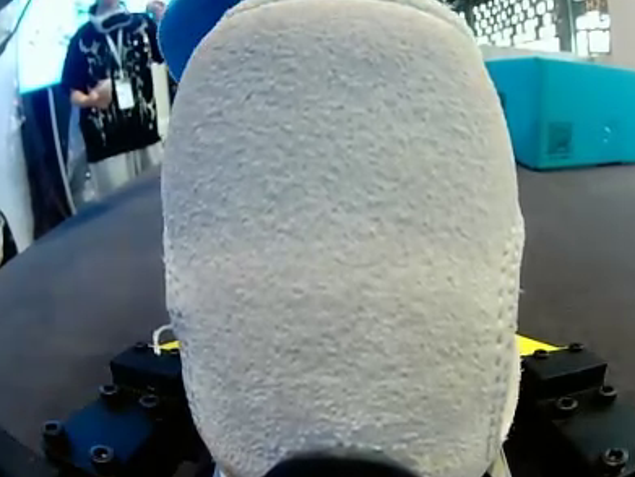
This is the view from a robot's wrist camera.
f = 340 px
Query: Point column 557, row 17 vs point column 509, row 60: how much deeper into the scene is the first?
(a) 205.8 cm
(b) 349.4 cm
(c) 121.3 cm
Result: b
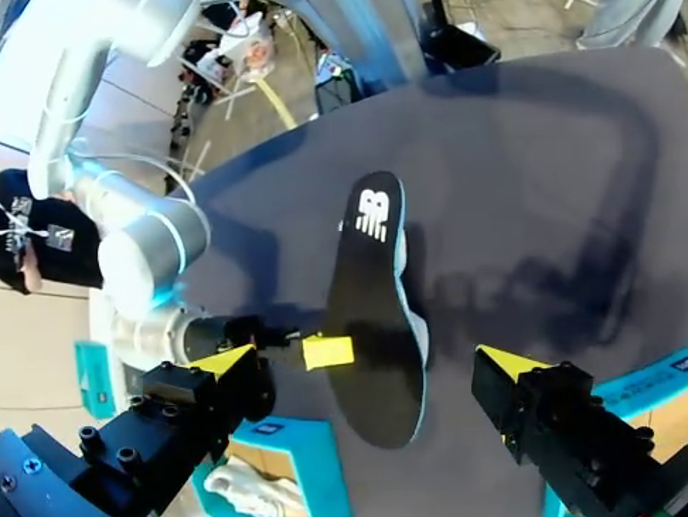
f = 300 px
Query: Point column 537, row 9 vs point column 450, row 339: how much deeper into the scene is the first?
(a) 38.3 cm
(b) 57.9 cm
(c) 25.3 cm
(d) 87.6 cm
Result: b
